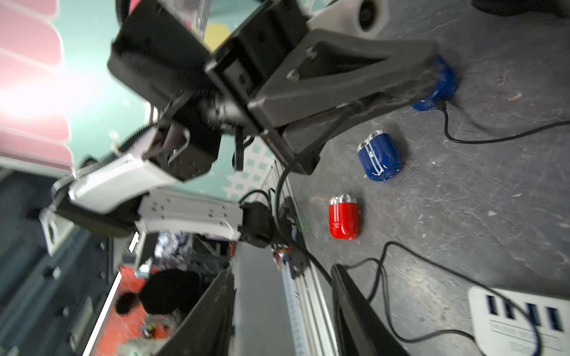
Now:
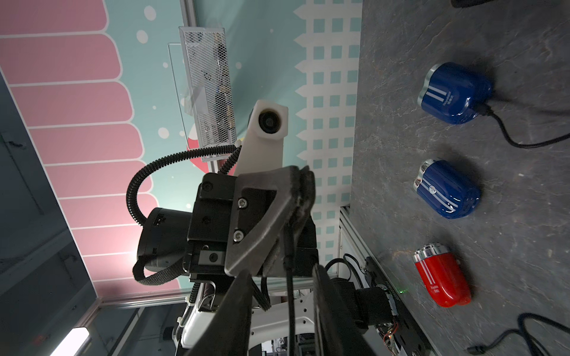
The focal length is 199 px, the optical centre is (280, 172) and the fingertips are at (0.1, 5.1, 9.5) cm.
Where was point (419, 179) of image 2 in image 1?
[366, 142]
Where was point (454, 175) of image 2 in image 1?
[392, 148]
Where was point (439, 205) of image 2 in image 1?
[370, 167]
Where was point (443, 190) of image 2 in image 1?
[379, 156]
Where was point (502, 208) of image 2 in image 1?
[409, 182]
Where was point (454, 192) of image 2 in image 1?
[386, 160]
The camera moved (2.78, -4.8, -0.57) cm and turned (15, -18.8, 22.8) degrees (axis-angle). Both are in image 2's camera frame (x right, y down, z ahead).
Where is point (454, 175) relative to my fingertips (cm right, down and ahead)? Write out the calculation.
Same point in image 1: (392, 148)
Lens distortion: small
Without the rotation = (392, 148) rotated by (-15, 18.8, -22.8) degrees = (480, 133)
Shift in y = 133 - 175 = -42 px
Pixels from centre = 133 - 172 = -39 px
Depth = (focal length · move down - pixels from centre · move ahead) / shift = (199 · (-4.8) - (-39) · (-0.57)) / (-42) = (-955.2 - 22.23) / (-42) = -977.43 / (-42) = 23.3 cm
Right of the camera = (x - centre x) · depth / focal length = (454 - 280) · 23.3 / 199 = 20.4 cm
Down from the camera = (y - centre y) · depth / focal length = (175 - 172) · 23.3 / 199 = 0.4 cm
Offset = (right, down, depth) - fingertips = (20.4, 0.4, 23.3) - (0.1, 5.1, 9.5) = (20.3, -4.7, 13.8) cm
Between the fingers? no
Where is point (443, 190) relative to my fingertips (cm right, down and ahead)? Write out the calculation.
Same point in image 1: (379, 156)
Lens distortion: small
Without the rotation = (379, 156) rotated by (-15, 18.8, -22.8) degrees = (468, 149)
Shift in y = 149 - 190 = -41 px
Pixels from centre = 149 - 172 = -23 px
Depth = (focal length · move down - pixels from centre · move ahead) / shift = (199 · (-4.8) - (-23) · (-0.57)) / (-41) = (-955.2 - 13.11) / (-41) = -968.31 / (-41) = 23.6 cm
Right of the camera ≈ 19.4 cm
Down from the camera ≈ 2.0 cm
Offset = (right, down, depth) - fingertips = (19.4, 2.0, 23.6) - (0.1, 5.1, 9.5) = (19.3, -3.1, 14.1) cm
Between the fingers? no
